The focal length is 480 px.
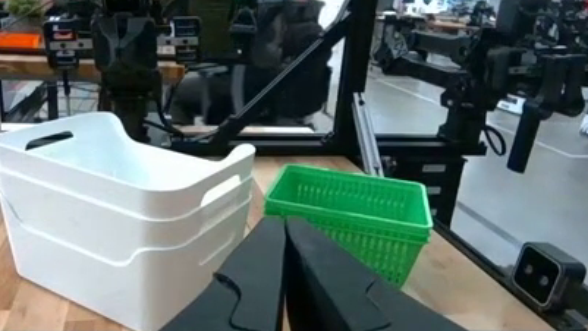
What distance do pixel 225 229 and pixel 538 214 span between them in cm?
308.8

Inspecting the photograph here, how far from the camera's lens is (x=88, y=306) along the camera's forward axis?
37.7cm

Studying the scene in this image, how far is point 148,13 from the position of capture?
58.0cm

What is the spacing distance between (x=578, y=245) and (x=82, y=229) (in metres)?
2.924

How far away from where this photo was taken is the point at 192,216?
0.341m

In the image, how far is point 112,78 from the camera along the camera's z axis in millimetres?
700

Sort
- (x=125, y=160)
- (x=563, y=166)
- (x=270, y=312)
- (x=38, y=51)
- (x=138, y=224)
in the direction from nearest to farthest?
(x=270, y=312), (x=138, y=224), (x=125, y=160), (x=38, y=51), (x=563, y=166)

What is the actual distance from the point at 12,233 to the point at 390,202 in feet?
1.258

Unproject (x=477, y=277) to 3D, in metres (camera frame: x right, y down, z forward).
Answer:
(0.186, 0.115, 0.509)

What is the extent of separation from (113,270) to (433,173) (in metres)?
0.683

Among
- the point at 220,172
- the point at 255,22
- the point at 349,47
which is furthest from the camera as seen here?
the point at 349,47

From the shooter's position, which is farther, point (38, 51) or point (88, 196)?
point (38, 51)

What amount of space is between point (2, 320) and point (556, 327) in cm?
46.9

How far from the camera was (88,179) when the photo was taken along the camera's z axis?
1.080 feet

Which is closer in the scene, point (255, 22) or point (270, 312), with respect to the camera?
point (270, 312)

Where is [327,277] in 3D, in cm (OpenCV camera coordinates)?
(0.5, 1.8, 7.6)

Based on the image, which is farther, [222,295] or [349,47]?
[349,47]

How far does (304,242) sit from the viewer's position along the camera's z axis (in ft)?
0.294

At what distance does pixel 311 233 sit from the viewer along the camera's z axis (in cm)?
9.5

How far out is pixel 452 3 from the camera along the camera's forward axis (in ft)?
15.474

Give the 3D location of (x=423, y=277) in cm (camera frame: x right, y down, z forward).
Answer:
(12.9, 11.3, 49.7)

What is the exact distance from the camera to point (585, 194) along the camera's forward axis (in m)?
3.482

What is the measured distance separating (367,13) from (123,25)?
39.8 centimetres
